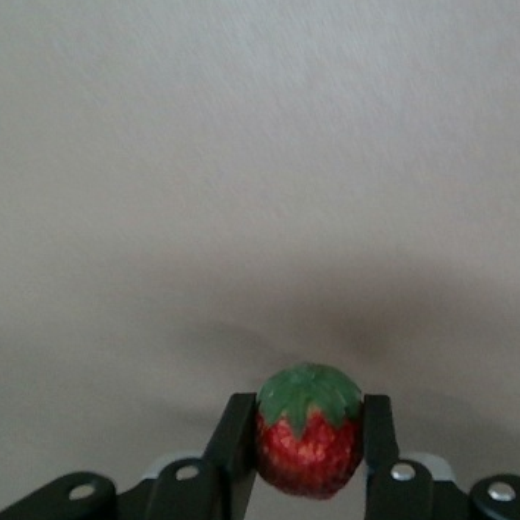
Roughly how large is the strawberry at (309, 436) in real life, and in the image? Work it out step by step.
Real size ≈ 3.2 cm
Endpoints: (309, 363), (309, 497)
Size in pixels = 497 - 363 = 134 px
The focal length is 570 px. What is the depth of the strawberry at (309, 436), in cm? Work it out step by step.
Depth = focal length * real size / size in pixels = 570 * 3.2 / 134 = 13.6 cm
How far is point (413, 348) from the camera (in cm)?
18.1
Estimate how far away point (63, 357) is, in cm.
18.4
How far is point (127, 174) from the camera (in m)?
0.18
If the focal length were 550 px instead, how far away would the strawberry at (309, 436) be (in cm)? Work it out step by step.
Depth = focal length * real size / size in pixels = 550 * 3.2 / 134 = 13.1 cm
